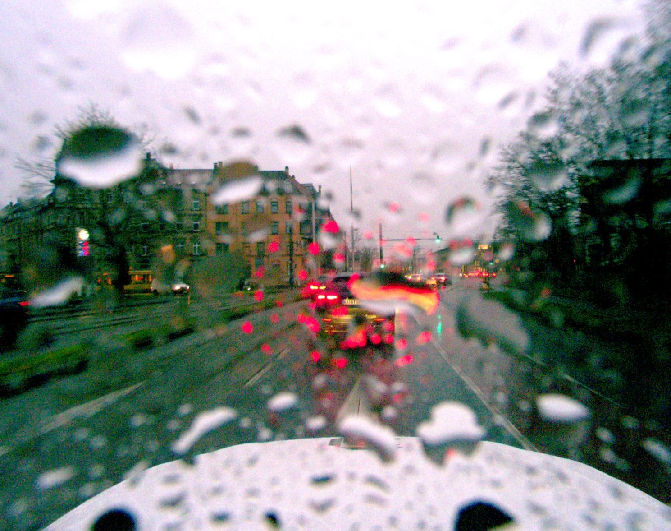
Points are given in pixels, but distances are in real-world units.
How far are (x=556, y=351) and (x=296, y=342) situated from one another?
17.3 ft

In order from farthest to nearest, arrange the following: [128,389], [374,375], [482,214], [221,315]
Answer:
[482,214] > [221,315] > [374,375] > [128,389]

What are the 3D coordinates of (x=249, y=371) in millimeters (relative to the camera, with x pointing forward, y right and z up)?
(7109, -1355, -1687)

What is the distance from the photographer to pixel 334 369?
921 centimetres

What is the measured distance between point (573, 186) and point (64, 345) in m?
21.0

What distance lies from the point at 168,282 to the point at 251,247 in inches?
889

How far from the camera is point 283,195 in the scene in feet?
239

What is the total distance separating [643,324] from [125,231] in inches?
1505

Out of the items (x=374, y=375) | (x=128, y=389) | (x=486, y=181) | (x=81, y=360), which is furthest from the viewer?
(x=486, y=181)

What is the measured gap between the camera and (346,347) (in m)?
9.27

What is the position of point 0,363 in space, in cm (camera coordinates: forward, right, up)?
(702, -514, -149)

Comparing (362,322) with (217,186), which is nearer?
(362,322)

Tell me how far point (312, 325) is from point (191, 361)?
2.48 metres

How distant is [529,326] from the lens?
12535 millimetres

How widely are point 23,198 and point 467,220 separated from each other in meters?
33.0

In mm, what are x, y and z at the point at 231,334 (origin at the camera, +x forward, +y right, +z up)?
(11946, -2774, -1845)

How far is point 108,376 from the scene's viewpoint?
731 centimetres

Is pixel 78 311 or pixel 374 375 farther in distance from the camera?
pixel 78 311

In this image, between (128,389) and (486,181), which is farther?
(486,181)

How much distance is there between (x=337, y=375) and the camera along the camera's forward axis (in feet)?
29.9

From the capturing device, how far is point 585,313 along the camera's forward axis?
14.4 meters

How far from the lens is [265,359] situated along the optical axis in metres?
8.24

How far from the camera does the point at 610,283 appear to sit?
1800 centimetres
